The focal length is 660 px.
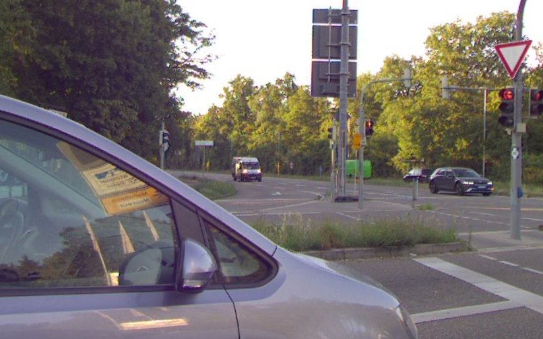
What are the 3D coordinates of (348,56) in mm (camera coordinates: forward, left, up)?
(32364, -3568, 5226)

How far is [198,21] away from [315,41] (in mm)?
36130

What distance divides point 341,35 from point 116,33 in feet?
44.3

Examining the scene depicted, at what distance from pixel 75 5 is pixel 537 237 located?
96.5 feet

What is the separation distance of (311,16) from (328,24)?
0.91 m

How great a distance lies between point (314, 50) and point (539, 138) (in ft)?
160

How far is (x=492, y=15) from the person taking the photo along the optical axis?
3121 inches

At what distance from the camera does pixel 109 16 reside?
119ft

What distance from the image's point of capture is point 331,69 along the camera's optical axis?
3214 cm

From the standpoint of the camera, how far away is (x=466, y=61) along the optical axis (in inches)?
3118

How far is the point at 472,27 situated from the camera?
7777 centimetres

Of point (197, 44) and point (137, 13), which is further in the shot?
point (197, 44)

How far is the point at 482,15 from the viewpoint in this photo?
80.4 metres

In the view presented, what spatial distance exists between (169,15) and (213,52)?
7.51 metres

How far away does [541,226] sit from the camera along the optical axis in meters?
16.3

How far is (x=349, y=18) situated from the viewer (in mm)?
32475

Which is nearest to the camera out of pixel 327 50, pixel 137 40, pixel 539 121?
pixel 327 50

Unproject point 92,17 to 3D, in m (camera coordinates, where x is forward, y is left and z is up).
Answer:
(36.28, 10.12, 8.26)

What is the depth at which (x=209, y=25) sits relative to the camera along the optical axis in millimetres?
66107

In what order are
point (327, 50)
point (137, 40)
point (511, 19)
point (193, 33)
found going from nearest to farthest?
1. point (327, 50)
2. point (137, 40)
3. point (193, 33)
4. point (511, 19)

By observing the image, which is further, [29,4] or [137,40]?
[137,40]

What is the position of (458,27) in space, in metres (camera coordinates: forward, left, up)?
(79.09, -21.13, 15.77)

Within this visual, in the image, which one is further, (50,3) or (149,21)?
(149,21)
